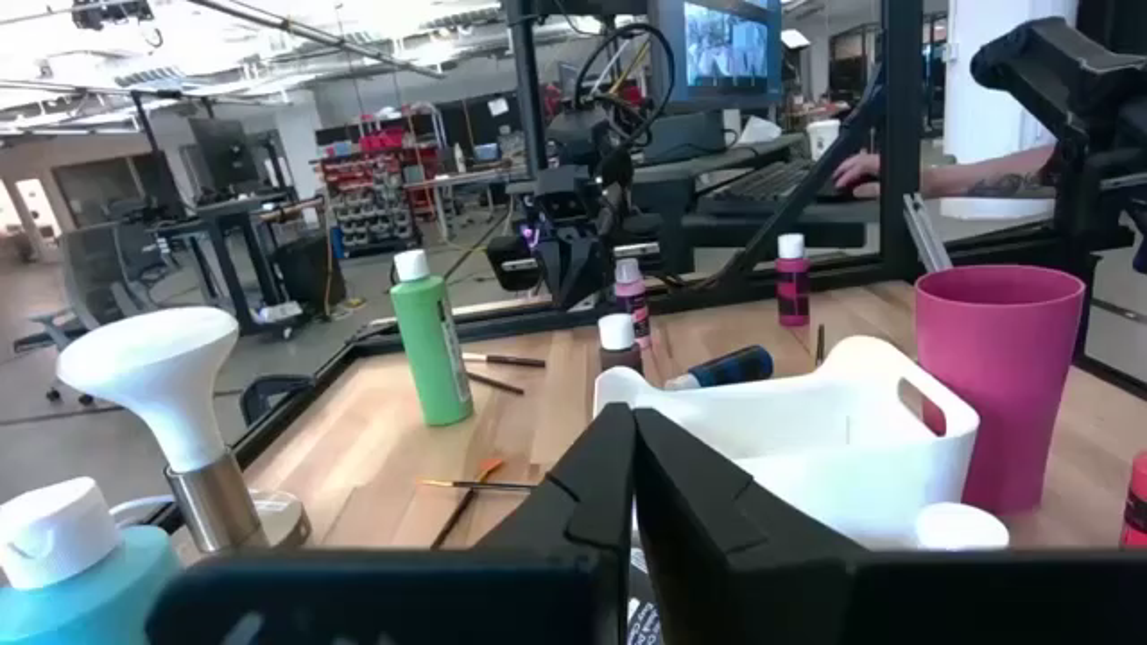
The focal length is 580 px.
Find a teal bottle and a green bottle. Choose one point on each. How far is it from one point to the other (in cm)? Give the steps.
Teal bottle: pixel (90, 572), depth ≈ 19.4 cm
Green bottle: pixel (420, 301), depth ≈ 43.6 cm
Difference across the image ≈ 11.2 cm
Depth difference = 43.6 - 19.4 = 24.2 cm
Total distance = sqrt(difference across the image^2 + depth difference^2) = sqrt(11.2^2 + 24.2^2) = 26.7 cm
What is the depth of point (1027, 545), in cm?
26.1
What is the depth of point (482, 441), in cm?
40.5
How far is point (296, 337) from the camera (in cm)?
280.7
